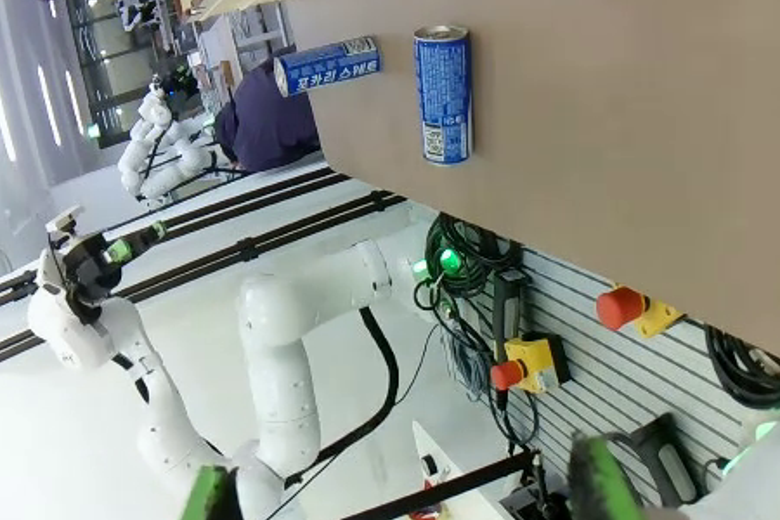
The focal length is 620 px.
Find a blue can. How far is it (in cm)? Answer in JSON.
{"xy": [441, 44], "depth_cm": 54.7}
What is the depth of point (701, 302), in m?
0.408
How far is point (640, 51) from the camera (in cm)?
37.7
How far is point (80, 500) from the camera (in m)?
1.576
